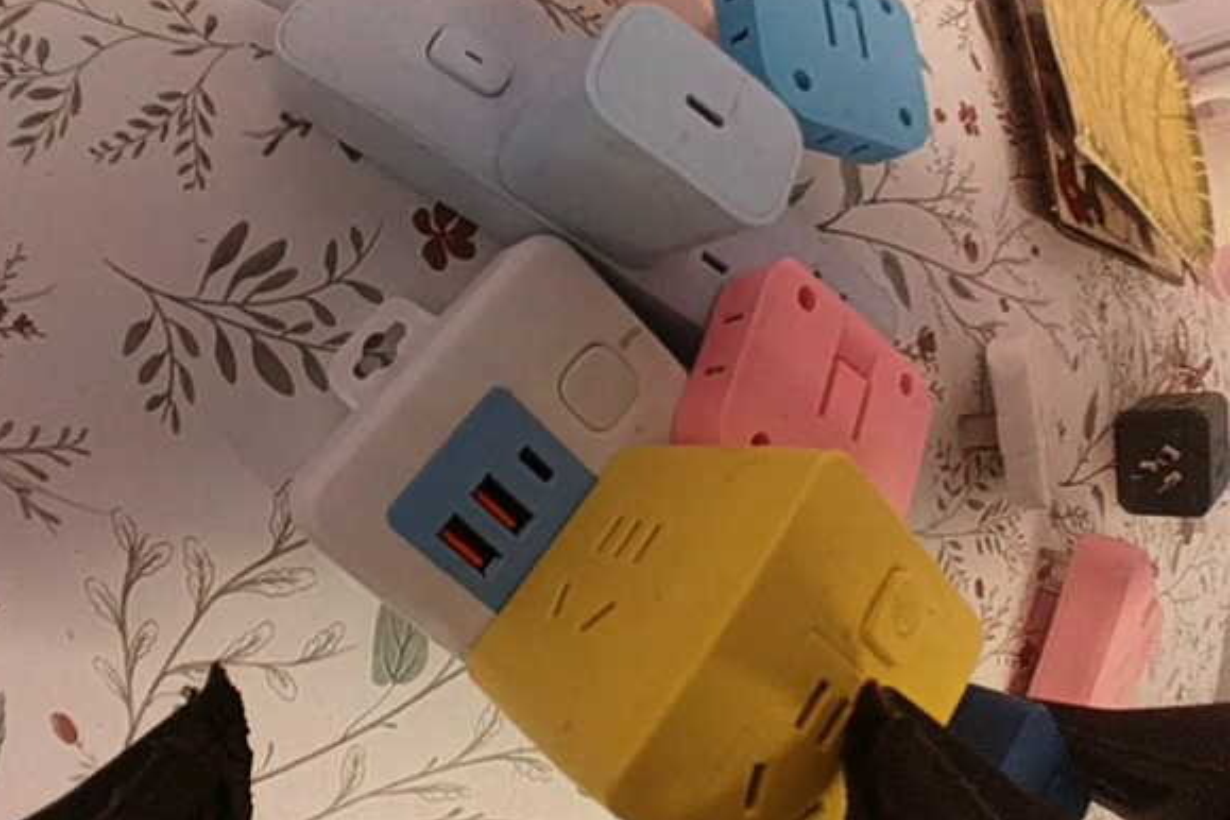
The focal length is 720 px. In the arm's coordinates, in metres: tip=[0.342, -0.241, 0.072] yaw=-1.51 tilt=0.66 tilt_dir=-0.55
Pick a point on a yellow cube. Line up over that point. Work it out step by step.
Yellow cube: at (685, 651)
Going straight down, the gripper lands at: (546, 737)
Gap right in the picture ≈ 0.012 m
Gap up in the picture ≈ 0.015 m
Picture right, in the arm's axes = (cos(yaw), sin(yaw)) = (cos(-1.51), sin(-1.51)) = (0.061, -0.998)
Picture up, in the arm's axes = (-sin(yaw), cos(yaw)) = (0.998, 0.061)
Move = gap right × picture right + gap up × picture up = 0.012 × (0.061, -0.998) + 0.015 × (0.998, 0.061) = (0.016, -0.011) m
Target = tip + move = (0.342, -0.241) + (0.016, -0.011) = (0.358, -0.252) m
Distance to move = √(0.016² + (-0.011)²) = 0.019 m
Lined up before the move (within 0.02 m)? 0.019 < 0.02, so yes
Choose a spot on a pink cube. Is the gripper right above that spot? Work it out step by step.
Pink cube: at (793, 370)
Going straight down, the gripper lands at: (546, 737)
Gap right in the picture ≈ 0.067 m
Gap up in the picture ≈ 0.055 m
Picture right, in the arm's axes = (cos(yaw), sin(yaw)) = (cos(-1.51), sin(-1.51)) = (0.061, -0.998)
Picture up, in the arm's axes = (-sin(yaw), cos(yaw)) = (0.998, 0.061)
Move = gap right × picture right + gap up × picture up = 0.067 × (0.061, -0.998) + 0.055 × (0.998, 0.061) = (0.059, -0.064) m
Target = tip + move = (0.342, -0.241) + (0.059, -0.064) = (0.401, -0.305) m
Distance to move = √(0.059² + (-0.064)²) = 0.087 m
Lined up (within 0.02 m)? 0.087 ≥ 0.02, so no
